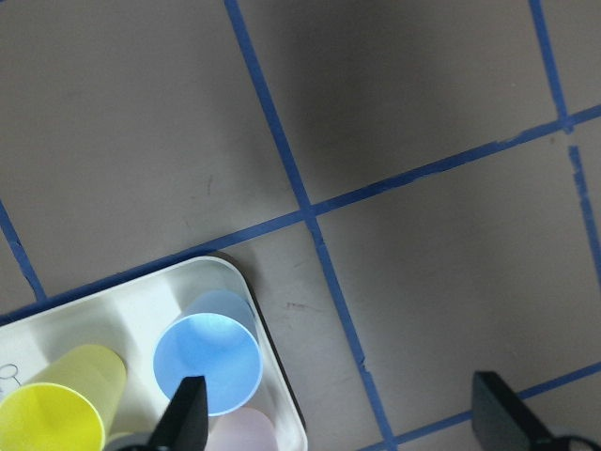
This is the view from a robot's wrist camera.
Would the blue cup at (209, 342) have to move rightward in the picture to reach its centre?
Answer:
yes
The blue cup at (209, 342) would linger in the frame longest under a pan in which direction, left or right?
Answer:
left
